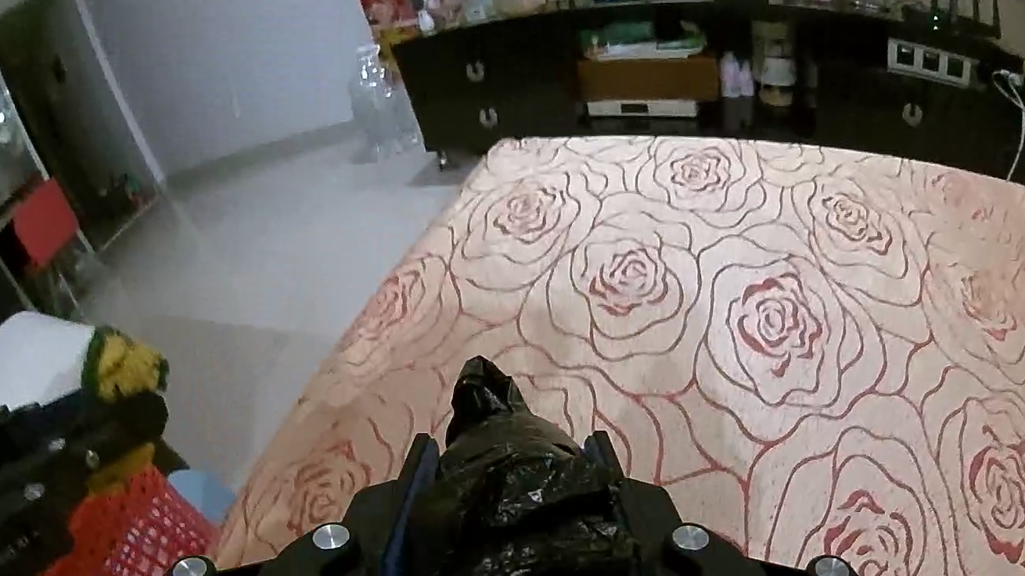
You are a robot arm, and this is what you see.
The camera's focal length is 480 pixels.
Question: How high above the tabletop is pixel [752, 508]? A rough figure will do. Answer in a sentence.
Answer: Measured up from the tabletop, pixel [752, 508] is at 0 inches.

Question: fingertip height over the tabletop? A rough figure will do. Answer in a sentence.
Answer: The tool tip's height over the tabletop is 3 inches.

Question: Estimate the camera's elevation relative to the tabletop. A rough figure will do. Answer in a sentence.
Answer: The lens's height over the tabletop is 8 inches.

